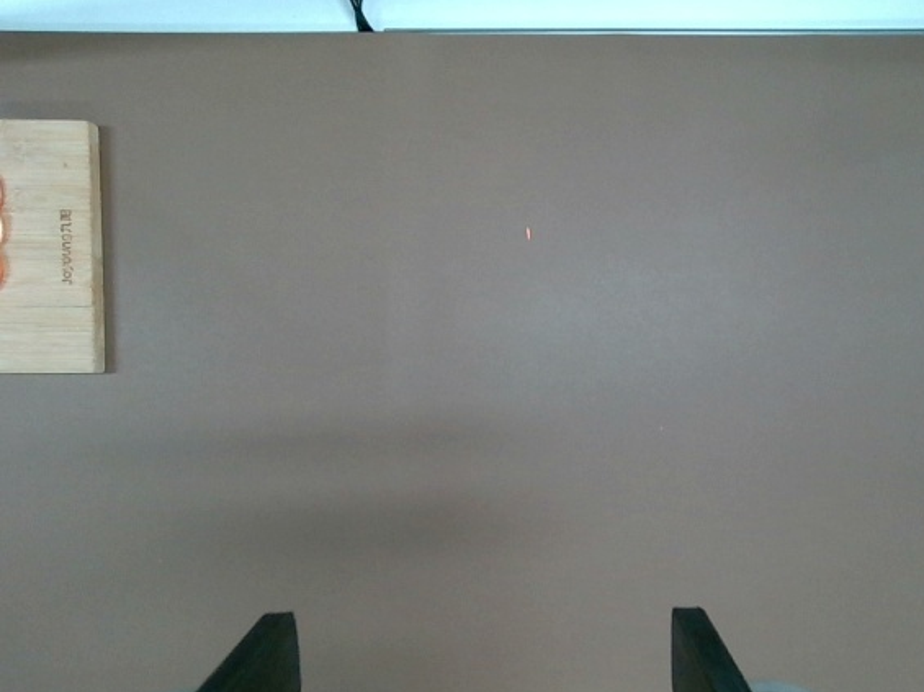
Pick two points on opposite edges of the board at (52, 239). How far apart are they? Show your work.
Real size ≈ 23.6 cm
Endpoints: (52, 121), (52, 372)
Size in pixels = 372 − 121 = 251 px
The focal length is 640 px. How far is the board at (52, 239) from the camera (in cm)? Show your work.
Distance = focal length × real size / size in pixels = 640 × 23.6 / 251 = 60.2 cm
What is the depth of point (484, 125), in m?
0.611
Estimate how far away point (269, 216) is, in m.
0.611
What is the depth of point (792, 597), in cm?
63.6
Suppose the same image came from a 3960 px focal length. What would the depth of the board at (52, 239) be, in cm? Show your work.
Distance = focal length × real size / size in pixels = 3960 × 23.6 / 251 = 372.3 cm
